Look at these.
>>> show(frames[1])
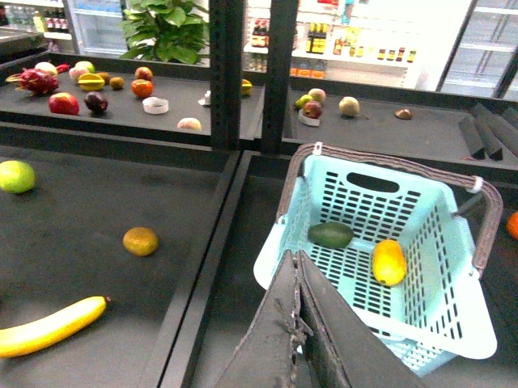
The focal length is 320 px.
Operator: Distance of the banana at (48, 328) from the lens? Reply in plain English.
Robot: The image puts the banana at (48, 328) at a depth of 50.0 cm.
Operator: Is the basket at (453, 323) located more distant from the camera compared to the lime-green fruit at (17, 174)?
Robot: no
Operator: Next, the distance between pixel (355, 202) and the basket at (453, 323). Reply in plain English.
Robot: The vector from pixel (355, 202) to the basket at (453, 323) has a length of 32.5 cm.
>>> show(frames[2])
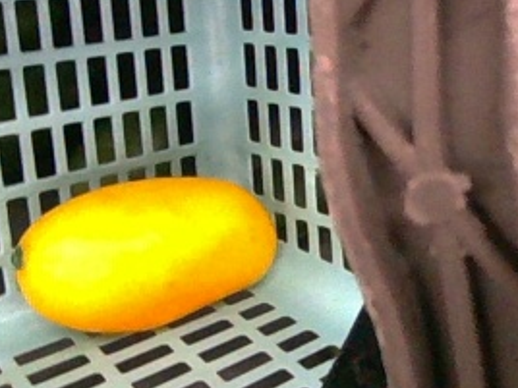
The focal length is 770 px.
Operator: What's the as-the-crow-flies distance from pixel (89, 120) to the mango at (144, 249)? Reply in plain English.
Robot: As the crow flies, pixel (89, 120) to the mango at (144, 249) is 6.7 cm.
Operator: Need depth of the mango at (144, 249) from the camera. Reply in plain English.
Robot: Seen from the camera, the mango at (144, 249) lies at a depth of 31.2 cm.
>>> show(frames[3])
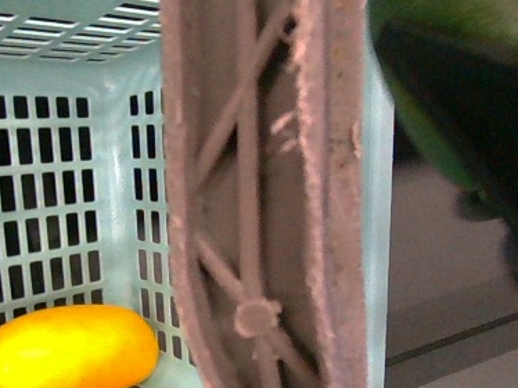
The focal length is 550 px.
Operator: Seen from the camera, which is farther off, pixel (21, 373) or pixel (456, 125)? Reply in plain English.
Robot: Ranking pixel (21, 373) and pixel (456, 125) by depth, the farther comes out as pixel (21, 373).
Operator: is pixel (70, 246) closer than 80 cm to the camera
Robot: yes
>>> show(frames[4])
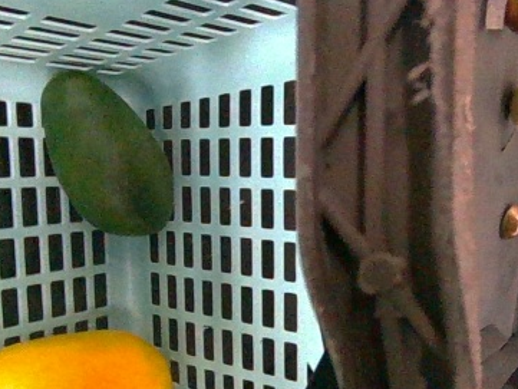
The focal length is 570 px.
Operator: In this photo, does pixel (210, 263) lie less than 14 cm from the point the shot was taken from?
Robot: no
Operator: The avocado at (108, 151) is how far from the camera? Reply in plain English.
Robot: In this image, the depth of the avocado at (108, 151) is roughly 31.5 cm.
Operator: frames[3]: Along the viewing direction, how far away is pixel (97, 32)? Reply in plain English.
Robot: The camera sees pixel (97, 32) at a depth of 27.7 cm.
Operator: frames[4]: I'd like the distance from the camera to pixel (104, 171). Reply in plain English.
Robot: The range from the camera to pixel (104, 171) is 31.6 cm.
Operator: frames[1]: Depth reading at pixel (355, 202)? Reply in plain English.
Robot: The range from the camera to pixel (355, 202) is 70.7 cm.
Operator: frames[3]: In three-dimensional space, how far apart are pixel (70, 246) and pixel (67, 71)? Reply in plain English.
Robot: The distance from pixel (70, 246) to pixel (67, 71) is 10.7 cm.
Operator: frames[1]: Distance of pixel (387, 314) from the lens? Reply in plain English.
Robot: Measured from the camera, pixel (387, 314) is 59.4 cm away.
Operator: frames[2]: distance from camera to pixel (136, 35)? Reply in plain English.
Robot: The distance between the lens and pixel (136, 35) is 34.4 cm.
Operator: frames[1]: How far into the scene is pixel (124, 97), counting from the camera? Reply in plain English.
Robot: Pixel (124, 97) is at a depth of 137.8 cm.
